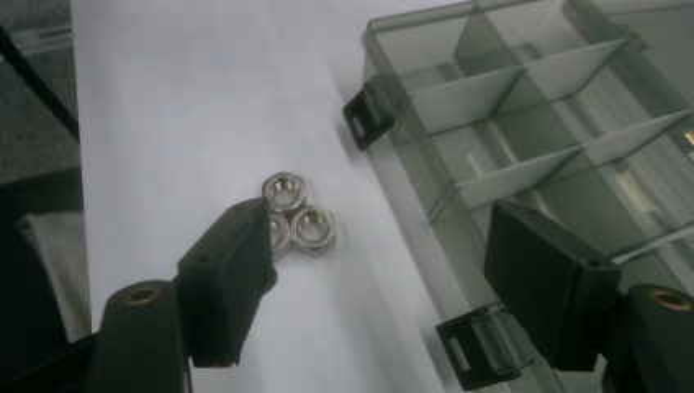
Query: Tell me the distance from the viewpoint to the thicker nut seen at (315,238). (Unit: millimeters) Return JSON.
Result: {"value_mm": 172}
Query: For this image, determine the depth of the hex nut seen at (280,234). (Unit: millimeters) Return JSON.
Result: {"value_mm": 165}
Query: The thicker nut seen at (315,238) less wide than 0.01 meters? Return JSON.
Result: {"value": false}
